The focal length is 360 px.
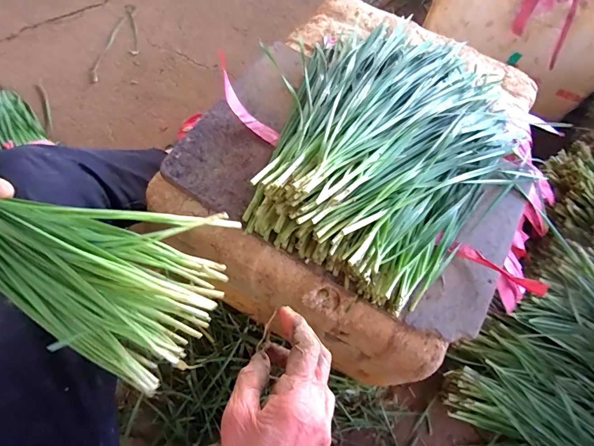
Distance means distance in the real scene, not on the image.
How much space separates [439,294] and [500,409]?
33.8 cm

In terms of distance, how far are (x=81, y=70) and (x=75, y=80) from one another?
0.112 ft

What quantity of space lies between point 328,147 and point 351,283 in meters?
0.156

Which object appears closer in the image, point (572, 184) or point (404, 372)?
point (404, 372)

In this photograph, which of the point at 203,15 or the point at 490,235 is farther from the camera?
the point at 203,15

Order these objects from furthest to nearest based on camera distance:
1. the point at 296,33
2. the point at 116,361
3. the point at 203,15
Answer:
the point at 203,15, the point at 296,33, the point at 116,361

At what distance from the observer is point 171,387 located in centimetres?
61.8

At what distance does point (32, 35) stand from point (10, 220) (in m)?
1.028

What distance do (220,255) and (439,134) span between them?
0.309 metres

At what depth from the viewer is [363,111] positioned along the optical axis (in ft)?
1.346

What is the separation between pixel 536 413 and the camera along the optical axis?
59.4 centimetres

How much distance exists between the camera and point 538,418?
0.594 m

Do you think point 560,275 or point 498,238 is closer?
point 498,238

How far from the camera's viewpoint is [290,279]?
438 millimetres

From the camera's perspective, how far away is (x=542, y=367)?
1.949 ft

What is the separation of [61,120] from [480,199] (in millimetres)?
906

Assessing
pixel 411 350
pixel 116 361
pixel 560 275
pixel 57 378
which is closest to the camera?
pixel 116 361

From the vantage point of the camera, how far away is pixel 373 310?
0.425 meters

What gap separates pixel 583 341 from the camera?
56.7 centimetres

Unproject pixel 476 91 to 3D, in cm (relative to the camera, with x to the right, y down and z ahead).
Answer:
(25.6, -18.7, 51.1)

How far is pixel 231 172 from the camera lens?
0.459 meters

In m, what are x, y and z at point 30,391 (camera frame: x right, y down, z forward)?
(-0.240, 0.152, 0.321)

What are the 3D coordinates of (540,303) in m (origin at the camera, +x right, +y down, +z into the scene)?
(0.380, 0.126, 0.557)
